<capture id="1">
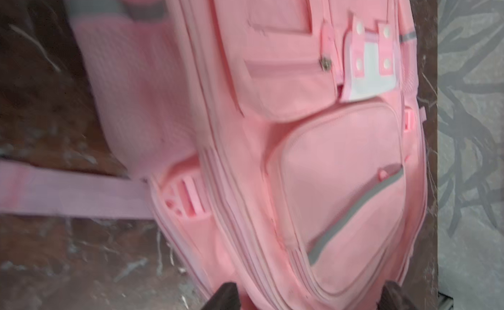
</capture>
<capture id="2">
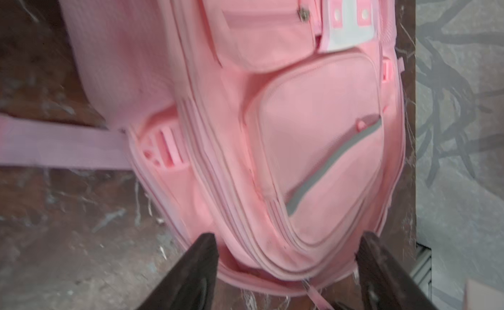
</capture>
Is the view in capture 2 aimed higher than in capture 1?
no

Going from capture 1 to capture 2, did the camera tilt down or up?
down

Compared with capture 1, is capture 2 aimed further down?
yes

